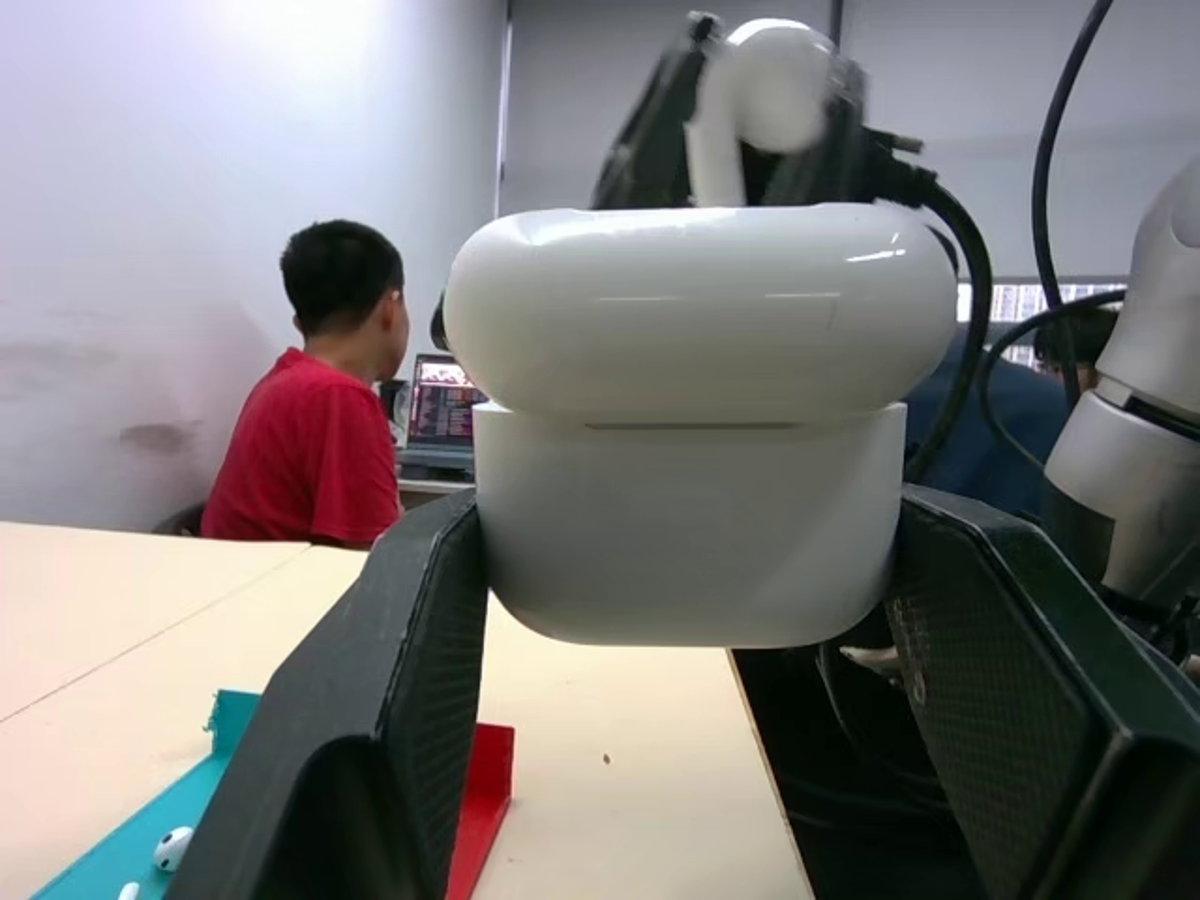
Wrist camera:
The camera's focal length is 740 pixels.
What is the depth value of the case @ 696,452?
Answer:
It's about 8.4cm away.
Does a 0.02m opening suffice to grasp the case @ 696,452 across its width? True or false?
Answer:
False
